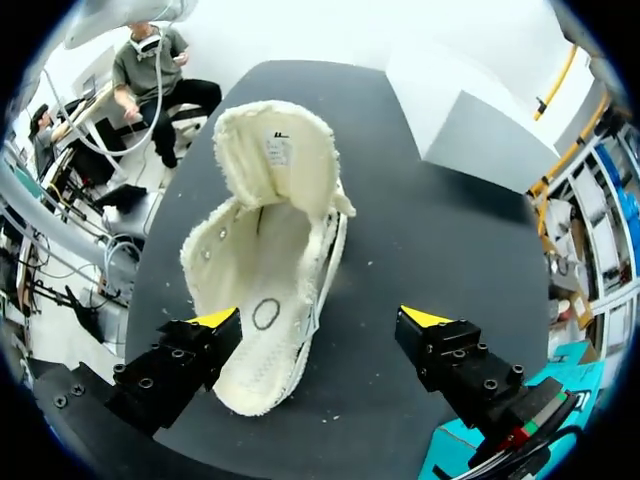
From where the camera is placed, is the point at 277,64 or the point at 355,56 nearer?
the point at 277,64

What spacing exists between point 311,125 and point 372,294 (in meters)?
0.168

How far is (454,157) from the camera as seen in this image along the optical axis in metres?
0.266

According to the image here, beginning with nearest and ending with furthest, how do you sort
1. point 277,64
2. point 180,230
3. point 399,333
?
point 399,333 < point 180,230 < point 277,64

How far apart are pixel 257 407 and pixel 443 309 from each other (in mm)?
213

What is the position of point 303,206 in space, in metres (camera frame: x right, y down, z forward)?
(-0.012, -0.021, 0.148)

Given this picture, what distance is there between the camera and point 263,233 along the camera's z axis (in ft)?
0.707

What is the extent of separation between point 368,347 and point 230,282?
0.471 feet

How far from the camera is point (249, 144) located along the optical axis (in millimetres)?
130

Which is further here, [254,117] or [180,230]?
[180,230]

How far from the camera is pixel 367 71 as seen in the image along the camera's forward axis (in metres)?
0.430

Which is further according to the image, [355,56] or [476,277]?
[355,56]

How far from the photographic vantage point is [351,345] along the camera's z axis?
7.31 inches

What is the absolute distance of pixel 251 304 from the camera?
0.609ft

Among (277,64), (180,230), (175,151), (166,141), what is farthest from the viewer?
(175,151)

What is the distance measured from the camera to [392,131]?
31.5 centimetres

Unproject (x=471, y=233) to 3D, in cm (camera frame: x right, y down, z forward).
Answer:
(21.3, -0.5, 24.4)

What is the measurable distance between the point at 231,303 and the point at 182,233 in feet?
0.406

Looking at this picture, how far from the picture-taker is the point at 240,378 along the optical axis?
5.91 inches

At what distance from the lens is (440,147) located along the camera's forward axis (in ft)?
0.838

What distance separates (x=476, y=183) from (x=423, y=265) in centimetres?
20.6

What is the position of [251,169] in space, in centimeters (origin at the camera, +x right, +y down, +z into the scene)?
(-4.8, -4.7, 13.6)

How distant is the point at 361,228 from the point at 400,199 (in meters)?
0.072
